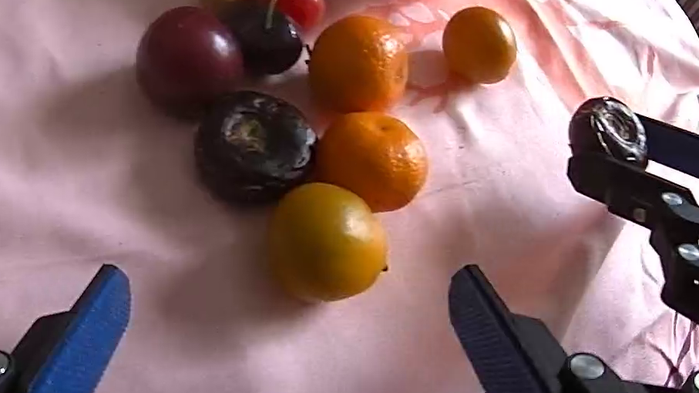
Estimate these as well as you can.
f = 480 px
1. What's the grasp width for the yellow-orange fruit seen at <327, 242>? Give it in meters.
About 0.035 m
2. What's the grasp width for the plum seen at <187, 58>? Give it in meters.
About 0.036 m
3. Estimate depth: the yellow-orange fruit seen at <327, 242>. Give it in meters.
About 0.128 m
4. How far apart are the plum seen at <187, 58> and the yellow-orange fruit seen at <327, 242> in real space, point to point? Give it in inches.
About 3.0 in
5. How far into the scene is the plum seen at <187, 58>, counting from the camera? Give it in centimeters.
About 15.7 cm
